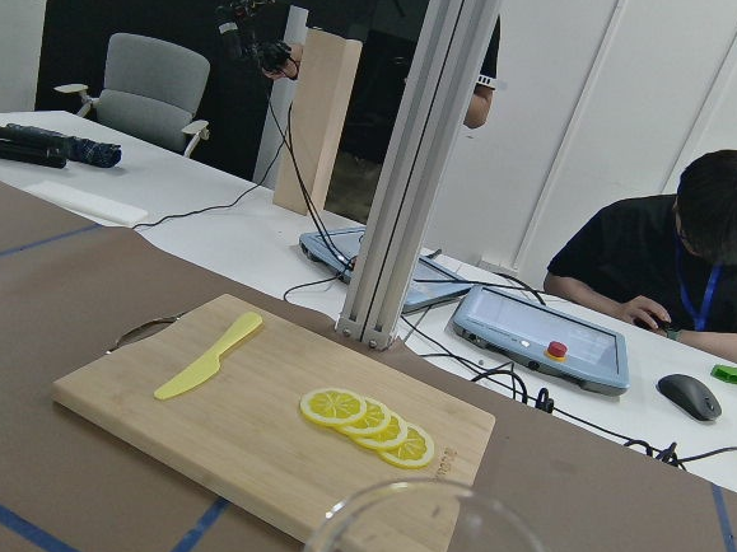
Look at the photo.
How far off is point (175,368) from whoever took this picture? Roughly is fine. Spell it out.
five hundred twenty-six millimetres
How far off is point (290,134) from whoever took this picture? Roughly is fine. Spell it out.
one thousand three hundred twenty-three millimetres
How far off is point (551,478) from whoever took this picture? Roughly is fine. Spell it out.
five hundred fifty-two millimetres
How far off is point (583,68) from whoever took this picture? Roughly is fine. Spell it out.
two thousand two hundred fifty millimetres
How far off is point (365,289) from whoever took this picture? Roughly is fine. Spell it out.
six hundred fifty millimetres
How far off is point (197,68) from whoever took this picture? Roughly is fine. Spell it out.
two thousand five hundred fifteen millimetres
